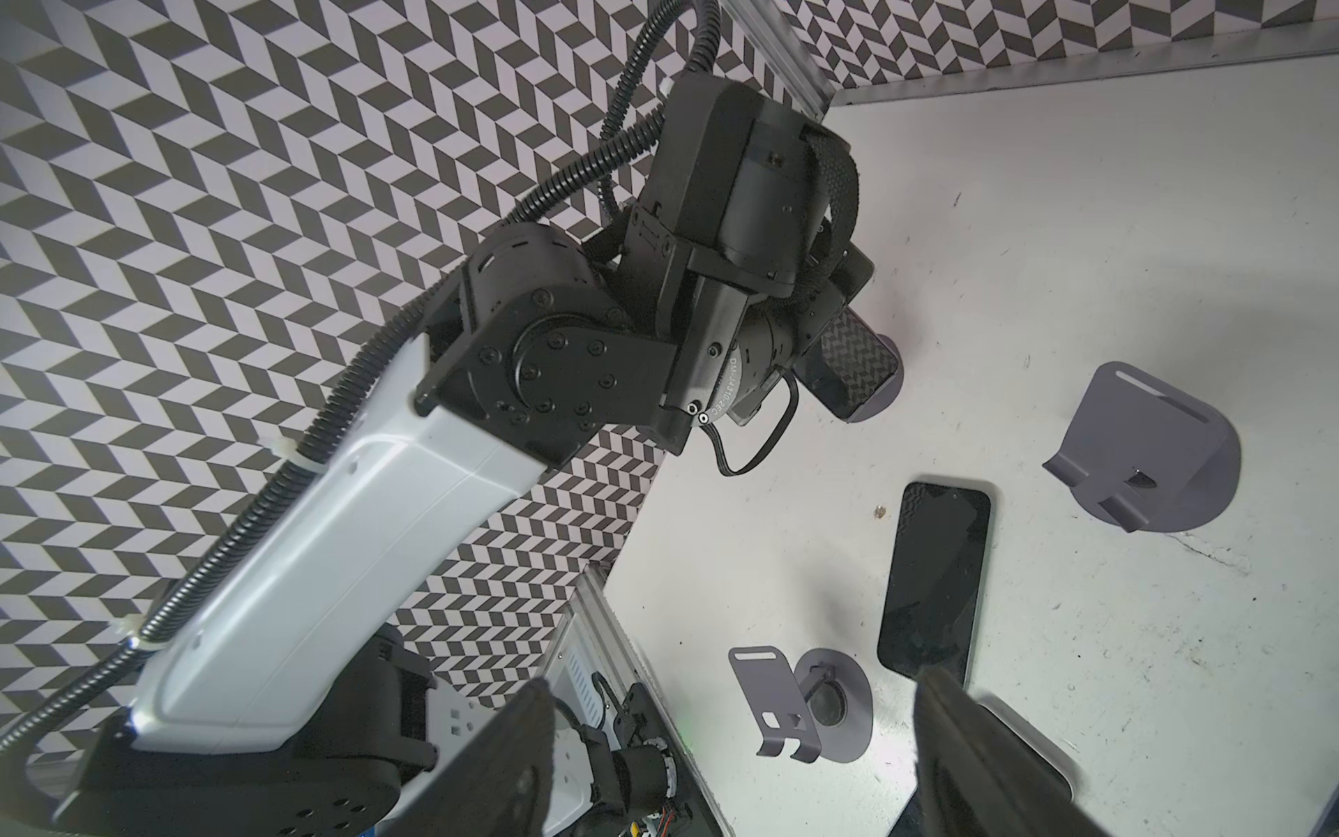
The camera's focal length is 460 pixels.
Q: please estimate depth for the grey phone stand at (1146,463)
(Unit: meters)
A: 0.247m
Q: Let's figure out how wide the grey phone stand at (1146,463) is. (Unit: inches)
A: 4.3in
